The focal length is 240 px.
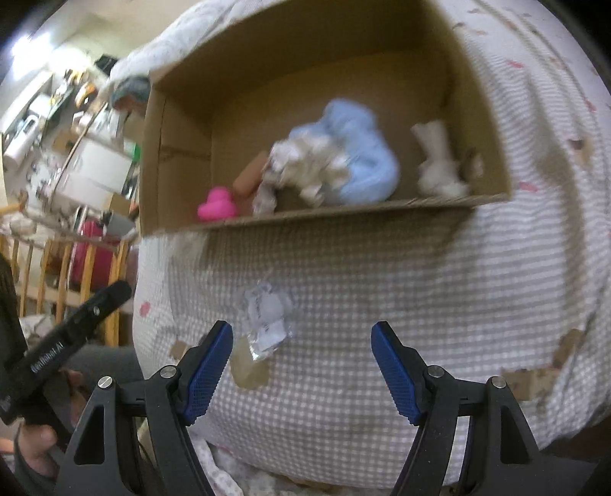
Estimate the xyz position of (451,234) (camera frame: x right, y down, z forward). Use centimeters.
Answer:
(10.3, -2.1, 13.9)

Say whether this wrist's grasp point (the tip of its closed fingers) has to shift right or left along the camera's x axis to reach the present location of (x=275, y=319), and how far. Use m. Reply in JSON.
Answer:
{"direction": "left", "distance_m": 0.024}

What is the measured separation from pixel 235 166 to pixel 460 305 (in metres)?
0.262

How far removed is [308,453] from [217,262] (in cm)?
20.1

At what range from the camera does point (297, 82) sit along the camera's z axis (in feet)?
0.669

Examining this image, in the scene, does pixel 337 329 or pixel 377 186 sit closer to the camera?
pixel 377 186

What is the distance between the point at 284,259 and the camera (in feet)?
0.642

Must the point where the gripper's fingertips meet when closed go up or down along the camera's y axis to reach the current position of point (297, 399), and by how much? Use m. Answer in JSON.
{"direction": "down", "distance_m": 0.071}

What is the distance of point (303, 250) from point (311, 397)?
11.8cm

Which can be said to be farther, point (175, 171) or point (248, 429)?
point (175, 171)

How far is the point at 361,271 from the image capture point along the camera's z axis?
0.545ft

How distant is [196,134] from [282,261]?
0.672 feet

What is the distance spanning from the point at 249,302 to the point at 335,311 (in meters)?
0.077

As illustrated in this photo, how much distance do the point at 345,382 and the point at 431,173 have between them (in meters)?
0.170

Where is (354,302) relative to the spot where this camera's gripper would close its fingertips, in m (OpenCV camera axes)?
(0.036, -0.009, 0.037)

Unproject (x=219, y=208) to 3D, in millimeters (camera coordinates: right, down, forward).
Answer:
(-85, -57, 222)

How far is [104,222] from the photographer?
1348 millimetres

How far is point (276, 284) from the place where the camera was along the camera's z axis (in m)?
0.196

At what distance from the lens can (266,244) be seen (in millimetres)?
206

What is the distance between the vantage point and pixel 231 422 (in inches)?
7.11

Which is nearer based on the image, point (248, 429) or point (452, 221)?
point (452, 221)

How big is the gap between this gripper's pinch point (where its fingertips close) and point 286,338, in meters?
0.059

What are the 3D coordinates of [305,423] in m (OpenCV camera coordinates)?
(0.001, 0.125, 0.155)

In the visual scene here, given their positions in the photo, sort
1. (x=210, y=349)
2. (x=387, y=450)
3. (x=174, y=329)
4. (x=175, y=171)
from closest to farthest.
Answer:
(x=210, y=349), (x=387, y=450), (x=175, y=171), (x=174, y=329)

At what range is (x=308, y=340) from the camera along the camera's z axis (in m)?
0.178

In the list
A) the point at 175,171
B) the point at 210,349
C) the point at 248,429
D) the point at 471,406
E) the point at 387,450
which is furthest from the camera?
the point at 175,171

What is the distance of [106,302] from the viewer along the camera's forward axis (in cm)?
12.5
